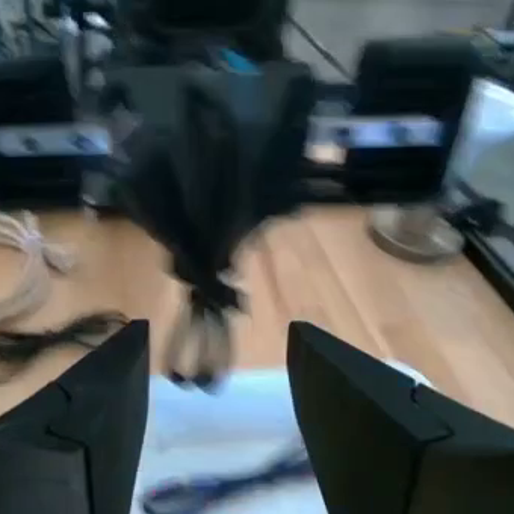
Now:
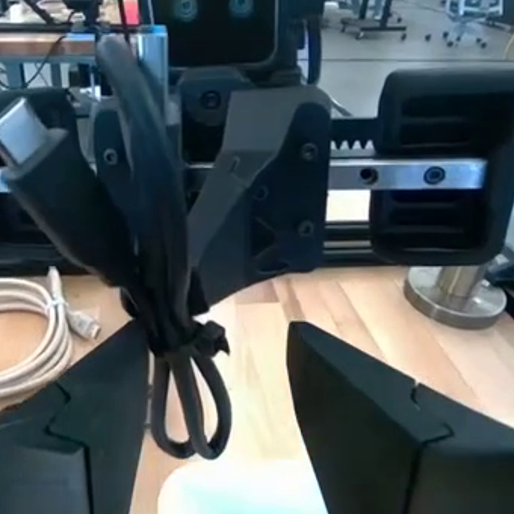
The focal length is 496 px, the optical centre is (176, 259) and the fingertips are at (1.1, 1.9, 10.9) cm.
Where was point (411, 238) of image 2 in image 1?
[377, 186]
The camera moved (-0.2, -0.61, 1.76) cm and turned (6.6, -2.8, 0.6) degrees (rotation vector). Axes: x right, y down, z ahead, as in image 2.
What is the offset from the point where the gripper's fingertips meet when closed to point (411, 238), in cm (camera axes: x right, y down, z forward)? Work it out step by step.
Same point in image 1: (377, 186)
Lens distortion: too large to triangulate
Depth ≈ 17.3 cm
Right of the camera = (x − centre x) × depth / focal length = (411 − 176) × 17.3 / 496 = 8.2 cm
Down from the camera = (y − centre y) × depth / focal length = (238 − 259) × 17.3 / 496 = -0.7 cm
Offset = (right, down, depth) − fingertips = (8.2, -0.7, 17.3) − (1.1, 1.9, 10.9) = (7.1, -2.6, 6.4) cm
Would closing now pinch that exact spot? no
